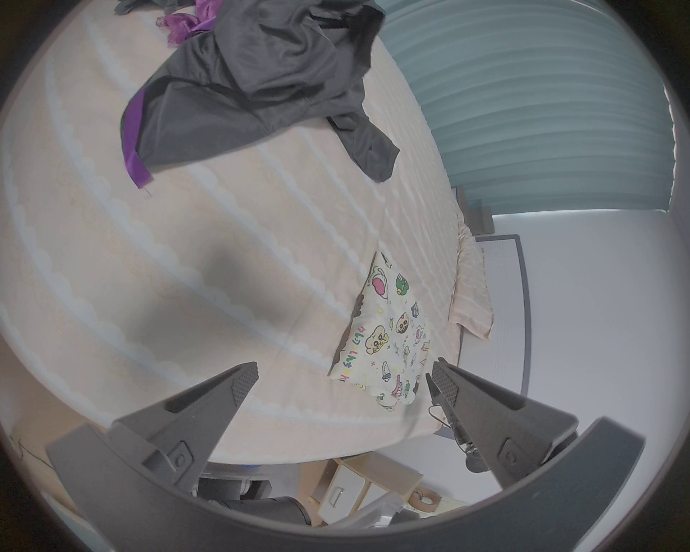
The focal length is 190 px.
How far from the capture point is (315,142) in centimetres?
23.7

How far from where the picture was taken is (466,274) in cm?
90.3

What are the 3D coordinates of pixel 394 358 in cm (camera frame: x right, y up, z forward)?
(8.8, -14.7, 30.9)

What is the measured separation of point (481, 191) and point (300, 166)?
183.3 cm

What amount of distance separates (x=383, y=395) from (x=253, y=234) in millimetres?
344

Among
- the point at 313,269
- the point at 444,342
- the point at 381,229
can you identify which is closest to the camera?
the point at 313,269

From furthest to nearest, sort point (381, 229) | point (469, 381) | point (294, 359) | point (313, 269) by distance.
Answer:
point (381, 229) > point (313, 269) > point (294, 359) > point (469, 381)

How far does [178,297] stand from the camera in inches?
4.81

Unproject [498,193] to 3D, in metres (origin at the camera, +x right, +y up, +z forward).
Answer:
(1.370, 0.736, 1.275)

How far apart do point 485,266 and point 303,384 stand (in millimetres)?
1499

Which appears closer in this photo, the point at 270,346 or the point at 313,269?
the point at 270,346

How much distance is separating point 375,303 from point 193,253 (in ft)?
0.773

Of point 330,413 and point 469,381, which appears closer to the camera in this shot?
point 469,381

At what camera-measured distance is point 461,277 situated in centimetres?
89.1

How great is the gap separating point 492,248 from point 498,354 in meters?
0.828

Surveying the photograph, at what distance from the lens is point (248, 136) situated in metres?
0.153

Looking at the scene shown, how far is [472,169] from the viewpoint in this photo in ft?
3.980

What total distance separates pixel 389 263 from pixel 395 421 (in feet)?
1.368

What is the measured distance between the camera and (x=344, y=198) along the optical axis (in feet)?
0.919

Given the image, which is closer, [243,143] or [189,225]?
[189,225]

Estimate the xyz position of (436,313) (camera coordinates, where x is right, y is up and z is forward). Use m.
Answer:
(0.336, -0.138, 0.634)

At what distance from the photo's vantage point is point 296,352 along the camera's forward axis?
20.8 cm

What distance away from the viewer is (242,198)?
0.166m
